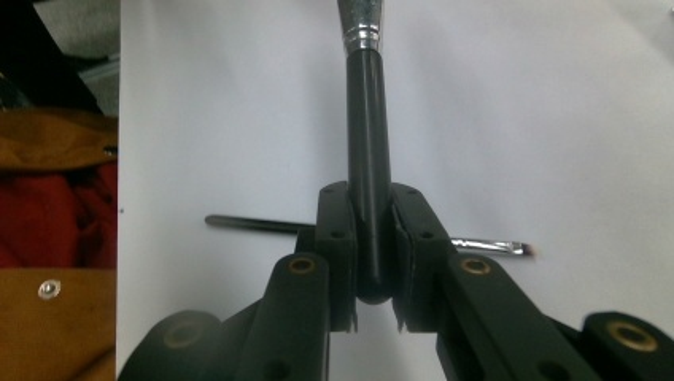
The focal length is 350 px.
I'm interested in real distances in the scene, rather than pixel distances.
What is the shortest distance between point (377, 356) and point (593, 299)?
0.09 m

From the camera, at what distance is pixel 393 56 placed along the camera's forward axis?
8.10 inches

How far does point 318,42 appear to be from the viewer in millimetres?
218

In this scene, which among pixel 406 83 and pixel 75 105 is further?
pixel 75 105

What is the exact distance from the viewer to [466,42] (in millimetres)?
204

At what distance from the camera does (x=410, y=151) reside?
0.18 m

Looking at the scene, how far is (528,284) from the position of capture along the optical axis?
0.467ft

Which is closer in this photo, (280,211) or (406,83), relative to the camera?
(280,211)

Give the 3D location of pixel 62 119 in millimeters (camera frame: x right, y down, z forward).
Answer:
(-251, -64, 315)

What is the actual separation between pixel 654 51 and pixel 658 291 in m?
0.13

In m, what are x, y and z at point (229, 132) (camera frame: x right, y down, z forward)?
(-0.060, -0.032, 0.195)

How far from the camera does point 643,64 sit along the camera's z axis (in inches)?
7.19

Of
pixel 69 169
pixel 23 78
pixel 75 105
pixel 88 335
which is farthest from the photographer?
pixel 75 105

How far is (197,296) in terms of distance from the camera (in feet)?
0.51

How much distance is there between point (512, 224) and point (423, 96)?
3.25 inches

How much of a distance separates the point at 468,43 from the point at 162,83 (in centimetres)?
19.0

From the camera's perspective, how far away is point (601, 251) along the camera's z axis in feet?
0.47
